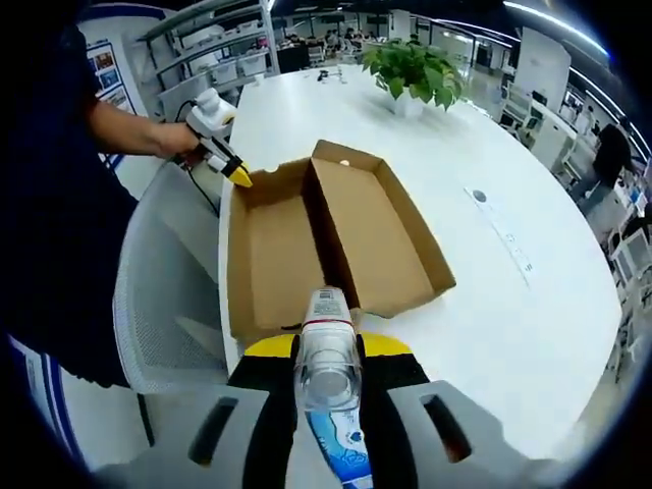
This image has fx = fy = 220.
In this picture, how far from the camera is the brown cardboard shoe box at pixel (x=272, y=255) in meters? 0.369
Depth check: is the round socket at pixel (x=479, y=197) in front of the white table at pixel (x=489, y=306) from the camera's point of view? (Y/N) N.
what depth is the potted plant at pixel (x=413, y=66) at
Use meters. 0.462
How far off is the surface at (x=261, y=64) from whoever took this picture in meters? 1.652
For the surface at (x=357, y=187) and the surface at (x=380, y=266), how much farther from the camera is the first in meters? 0.090
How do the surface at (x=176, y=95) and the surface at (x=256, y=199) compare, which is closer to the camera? surface at (x=256, y=199)
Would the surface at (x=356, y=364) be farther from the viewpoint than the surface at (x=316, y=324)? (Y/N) N.
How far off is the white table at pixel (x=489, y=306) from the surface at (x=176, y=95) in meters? 2.766
